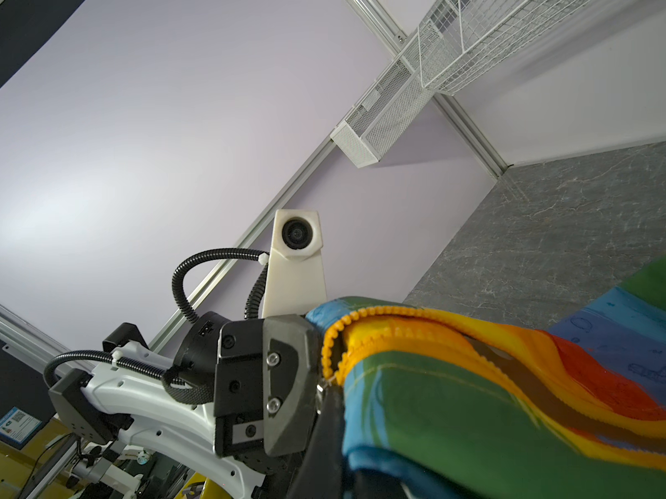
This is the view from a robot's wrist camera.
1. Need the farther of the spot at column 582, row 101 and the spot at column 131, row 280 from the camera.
It's the spot at column 131, row 280.
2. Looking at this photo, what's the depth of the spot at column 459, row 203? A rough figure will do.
758 mm from the camera.
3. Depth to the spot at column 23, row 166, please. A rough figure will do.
615 mm.
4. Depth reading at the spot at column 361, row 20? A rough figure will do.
Somewhere near 676 mm.
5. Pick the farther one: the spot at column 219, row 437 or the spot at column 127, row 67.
It's the spot at column 127, row 67.
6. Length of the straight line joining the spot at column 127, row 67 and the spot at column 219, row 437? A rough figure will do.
763 mm or so.
